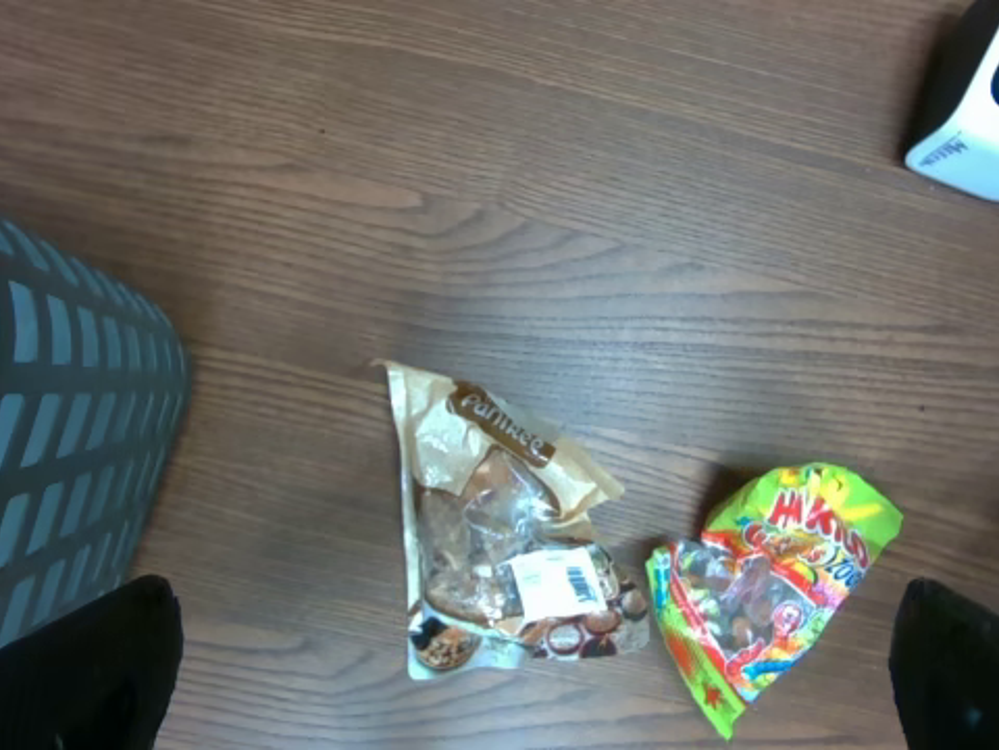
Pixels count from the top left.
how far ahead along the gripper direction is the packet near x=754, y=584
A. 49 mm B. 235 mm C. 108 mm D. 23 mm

B.

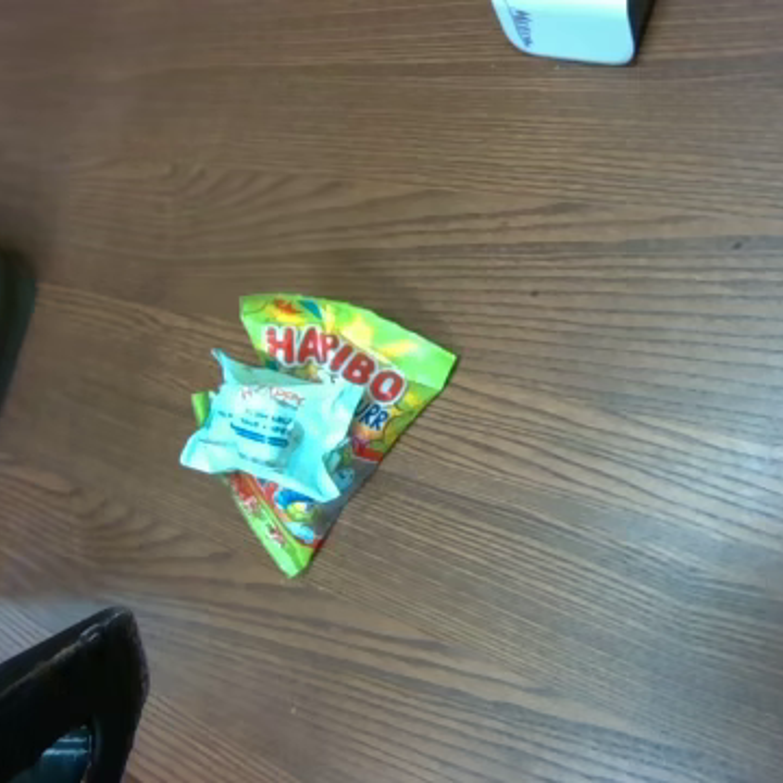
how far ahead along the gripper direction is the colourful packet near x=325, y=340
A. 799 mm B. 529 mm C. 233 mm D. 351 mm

D.

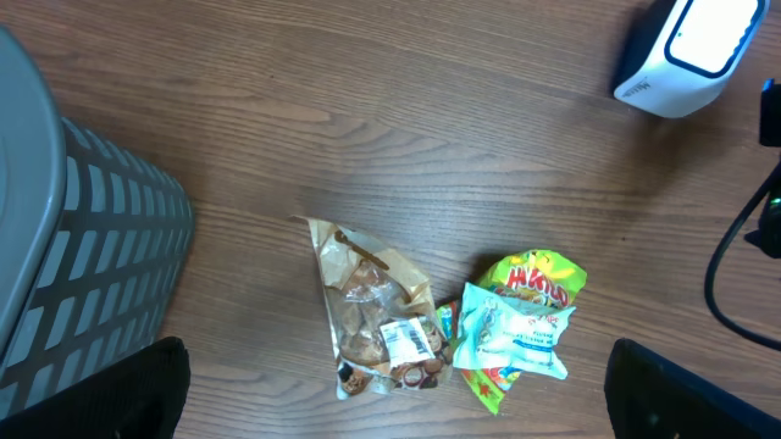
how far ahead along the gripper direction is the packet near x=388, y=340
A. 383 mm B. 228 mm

B.

